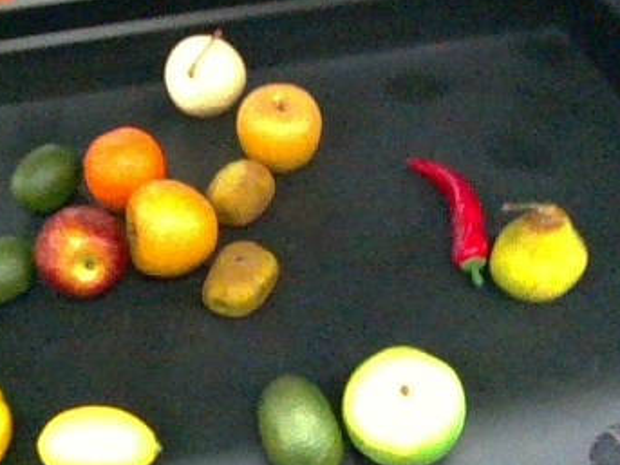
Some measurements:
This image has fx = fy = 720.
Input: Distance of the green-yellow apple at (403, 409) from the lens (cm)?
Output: 49.5
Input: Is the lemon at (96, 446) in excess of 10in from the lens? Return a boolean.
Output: true
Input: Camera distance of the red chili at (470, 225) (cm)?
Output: 66.2
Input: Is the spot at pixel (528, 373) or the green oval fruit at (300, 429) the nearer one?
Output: green oval fruit at (300, 429)
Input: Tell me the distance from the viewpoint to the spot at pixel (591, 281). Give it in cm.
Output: 65.2
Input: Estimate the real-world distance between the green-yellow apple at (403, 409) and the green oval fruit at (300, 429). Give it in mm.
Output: 72
